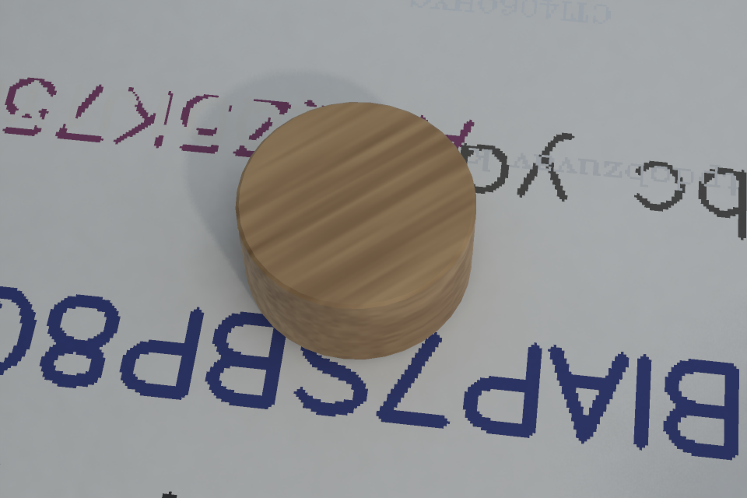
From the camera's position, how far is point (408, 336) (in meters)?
0.364

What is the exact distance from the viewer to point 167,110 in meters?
0.405

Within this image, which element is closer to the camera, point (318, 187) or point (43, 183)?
point (318, 187)

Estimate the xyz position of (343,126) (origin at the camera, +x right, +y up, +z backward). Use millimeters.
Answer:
(-7, 29, -368)

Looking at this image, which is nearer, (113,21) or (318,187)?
(318,187)

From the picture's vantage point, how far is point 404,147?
0.365 m

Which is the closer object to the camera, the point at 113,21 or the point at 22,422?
the point at 22,422

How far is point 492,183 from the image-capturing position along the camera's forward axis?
1.289 feet

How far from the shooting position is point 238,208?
35.8cm

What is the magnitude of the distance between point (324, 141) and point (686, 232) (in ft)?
0.304

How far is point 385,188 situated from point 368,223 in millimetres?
10

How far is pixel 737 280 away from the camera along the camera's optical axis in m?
0.379

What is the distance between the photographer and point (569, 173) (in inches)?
15.50

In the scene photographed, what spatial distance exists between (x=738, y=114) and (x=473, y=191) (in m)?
0.085

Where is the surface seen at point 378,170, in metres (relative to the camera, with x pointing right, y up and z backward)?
(0.001, 0.018, -0.362)

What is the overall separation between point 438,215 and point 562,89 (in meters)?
0.069

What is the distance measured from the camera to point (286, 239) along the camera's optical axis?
13.92 inches

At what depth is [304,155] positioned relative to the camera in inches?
14.35

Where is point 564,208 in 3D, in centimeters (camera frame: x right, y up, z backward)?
(4.7, 1.0, -38.9)

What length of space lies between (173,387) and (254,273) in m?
0.034
